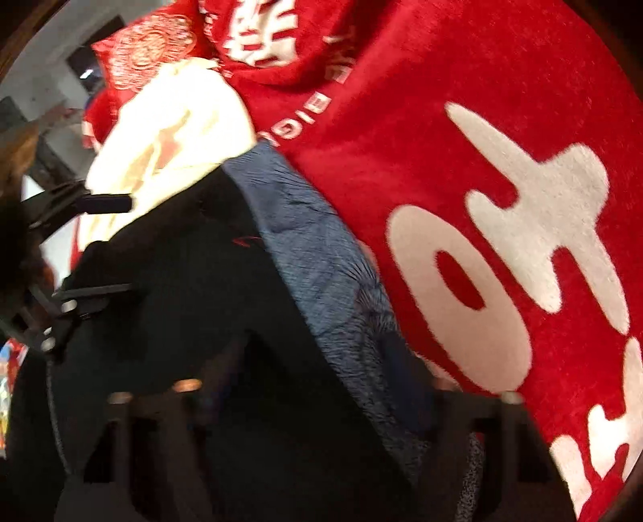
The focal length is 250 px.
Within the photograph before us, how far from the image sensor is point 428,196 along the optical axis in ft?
0.539

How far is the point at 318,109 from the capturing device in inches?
9.57

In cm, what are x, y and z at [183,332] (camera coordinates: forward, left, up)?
(11.6, 7.0, -3.1)

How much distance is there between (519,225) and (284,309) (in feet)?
0.503

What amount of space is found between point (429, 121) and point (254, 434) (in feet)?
0.725

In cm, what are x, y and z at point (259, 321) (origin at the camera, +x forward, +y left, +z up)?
(11.3, 2.6, -2.2)

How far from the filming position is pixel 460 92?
0.109 metres

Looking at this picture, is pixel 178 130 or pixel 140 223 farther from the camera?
pixel 178 130

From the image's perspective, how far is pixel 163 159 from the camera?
23.6 cm

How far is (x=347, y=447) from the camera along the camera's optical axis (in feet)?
0.270

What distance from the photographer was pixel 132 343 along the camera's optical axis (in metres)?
0.119

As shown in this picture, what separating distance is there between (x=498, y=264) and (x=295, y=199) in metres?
0.141

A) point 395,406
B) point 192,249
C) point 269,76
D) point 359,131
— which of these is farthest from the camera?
point 269,76

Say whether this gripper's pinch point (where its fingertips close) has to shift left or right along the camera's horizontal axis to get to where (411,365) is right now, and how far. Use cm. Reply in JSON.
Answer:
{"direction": "right", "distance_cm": 3.5}

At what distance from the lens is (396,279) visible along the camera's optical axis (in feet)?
0.453

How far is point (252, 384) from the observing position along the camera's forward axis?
0.097m

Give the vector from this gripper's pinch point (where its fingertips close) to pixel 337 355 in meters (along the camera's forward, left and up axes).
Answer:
(-0.028, -0.008, 0.002)

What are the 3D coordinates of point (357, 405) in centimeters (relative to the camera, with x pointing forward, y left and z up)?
(9.1, -1.7, -5.4)

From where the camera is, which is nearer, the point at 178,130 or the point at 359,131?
the point at 359,131

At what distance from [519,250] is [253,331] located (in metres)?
0.167

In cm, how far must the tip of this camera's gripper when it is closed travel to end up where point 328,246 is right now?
5.2

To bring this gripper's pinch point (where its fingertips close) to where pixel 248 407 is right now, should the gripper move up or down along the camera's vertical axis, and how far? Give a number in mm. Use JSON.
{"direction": "down", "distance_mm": 20}

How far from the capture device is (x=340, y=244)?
129 mm

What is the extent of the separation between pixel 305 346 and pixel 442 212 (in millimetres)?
131

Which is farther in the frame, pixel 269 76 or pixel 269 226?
pixel 269 76

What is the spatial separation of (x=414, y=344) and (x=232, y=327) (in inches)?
3.66

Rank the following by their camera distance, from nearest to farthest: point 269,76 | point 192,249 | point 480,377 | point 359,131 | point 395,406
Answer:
1. point 395,406
2. point 480,377
3. point 192,249
4. point 359,131
5. point 269,76
